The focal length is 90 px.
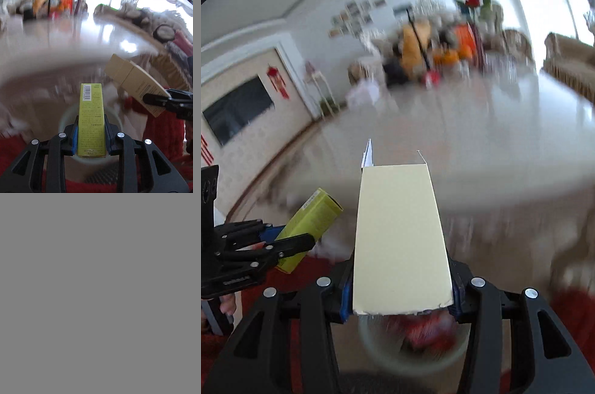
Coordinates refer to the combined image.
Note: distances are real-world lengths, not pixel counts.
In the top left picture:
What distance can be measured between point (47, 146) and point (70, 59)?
0.136 metres

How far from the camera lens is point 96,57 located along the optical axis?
0.559 ft

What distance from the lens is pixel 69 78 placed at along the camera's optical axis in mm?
223

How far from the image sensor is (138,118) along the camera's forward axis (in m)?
0.667

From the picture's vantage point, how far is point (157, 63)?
66.4 cm

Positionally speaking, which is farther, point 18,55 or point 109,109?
point 109,109

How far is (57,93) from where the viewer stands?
247 mm

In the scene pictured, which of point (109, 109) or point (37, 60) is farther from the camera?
point (109, 109)

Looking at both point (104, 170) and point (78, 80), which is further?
point (104, 170)

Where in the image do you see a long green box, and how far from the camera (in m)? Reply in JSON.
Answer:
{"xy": [91, 118], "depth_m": 0.093}

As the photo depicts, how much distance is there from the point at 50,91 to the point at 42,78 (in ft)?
0.186

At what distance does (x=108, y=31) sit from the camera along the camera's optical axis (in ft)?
0.884

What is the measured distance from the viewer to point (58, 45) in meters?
0.140

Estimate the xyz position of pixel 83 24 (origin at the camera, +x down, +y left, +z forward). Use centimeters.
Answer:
(-29.0, 4.6, 27.8)

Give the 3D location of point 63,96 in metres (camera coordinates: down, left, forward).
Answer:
(-0.001, 0.101, 0.272)

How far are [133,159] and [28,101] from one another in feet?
0.915

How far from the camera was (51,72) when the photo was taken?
177 mm

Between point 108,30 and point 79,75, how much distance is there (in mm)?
225
